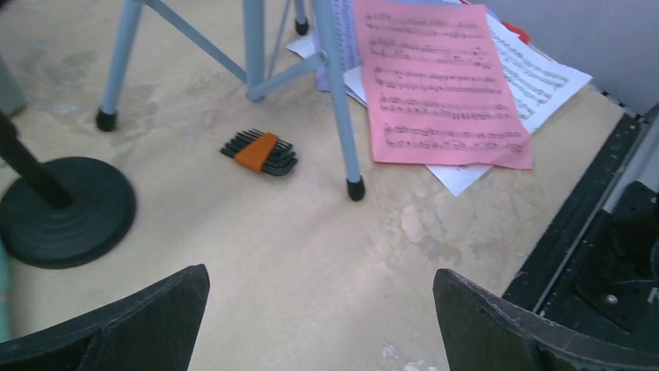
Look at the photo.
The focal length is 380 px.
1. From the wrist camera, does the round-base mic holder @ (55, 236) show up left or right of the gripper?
left
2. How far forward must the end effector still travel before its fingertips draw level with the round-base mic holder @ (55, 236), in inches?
That'd be 4.6 in.
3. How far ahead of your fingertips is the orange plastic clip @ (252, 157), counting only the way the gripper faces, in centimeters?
Roughly 22.4 cm ahead of the tips.
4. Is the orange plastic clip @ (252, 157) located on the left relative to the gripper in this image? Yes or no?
yes
